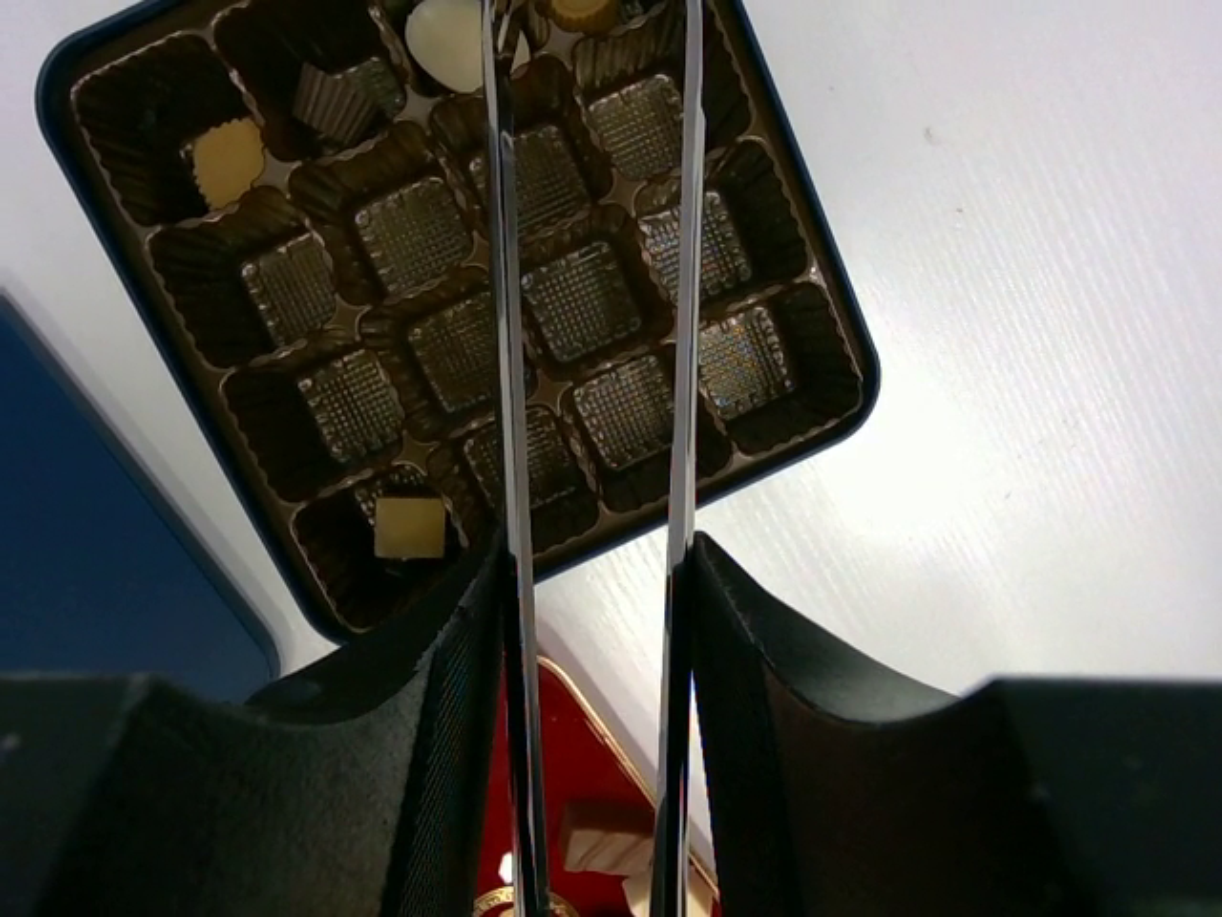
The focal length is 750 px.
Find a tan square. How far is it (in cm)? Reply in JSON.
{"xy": [230, 163], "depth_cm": 21.2}
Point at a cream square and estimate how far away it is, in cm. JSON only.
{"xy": [407, 526], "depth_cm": 24.8}
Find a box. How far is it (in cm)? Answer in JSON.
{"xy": [869, 373], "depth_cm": 21.7}
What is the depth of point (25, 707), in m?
0.034
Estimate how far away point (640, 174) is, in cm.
23.3
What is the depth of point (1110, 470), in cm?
28.4
